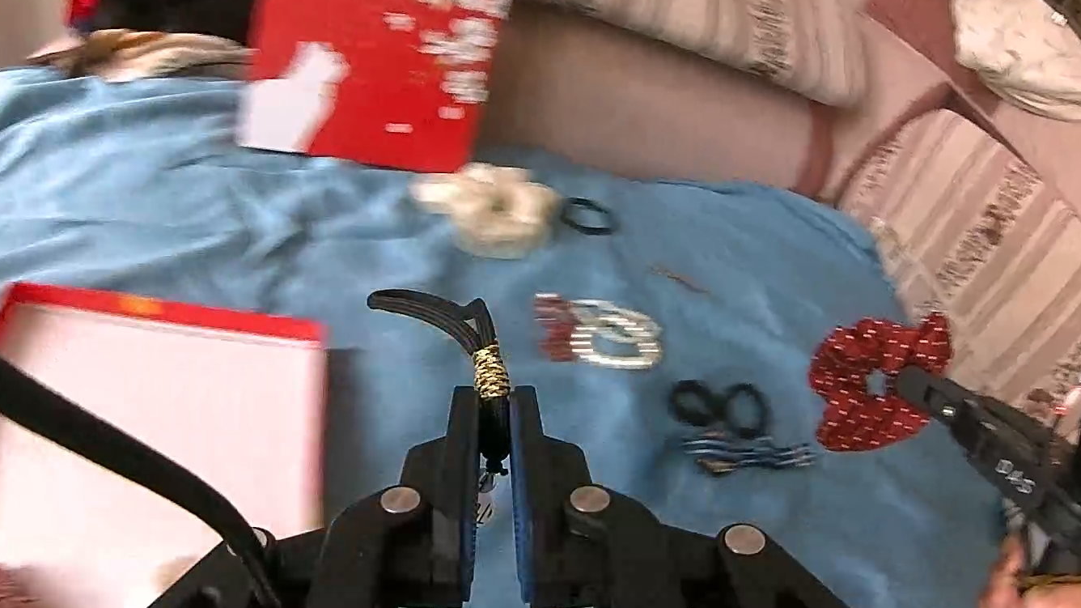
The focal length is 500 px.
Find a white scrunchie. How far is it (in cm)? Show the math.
Location: (501, 214)
Edge pixels: (415, 199), (549, 219)
Size in the image = sqrt((549 - 415)**2 + (219 - 199)**2) = 135 px
True size ~ 12.3 cm
Distance = focal length * true size / size in the image = 500 * 12.3 / 135 = 45.6 cm
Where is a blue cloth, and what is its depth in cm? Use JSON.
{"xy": [83, 181], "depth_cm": 35.7}
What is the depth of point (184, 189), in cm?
39.2
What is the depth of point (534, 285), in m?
0.426
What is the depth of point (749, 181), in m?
0.671
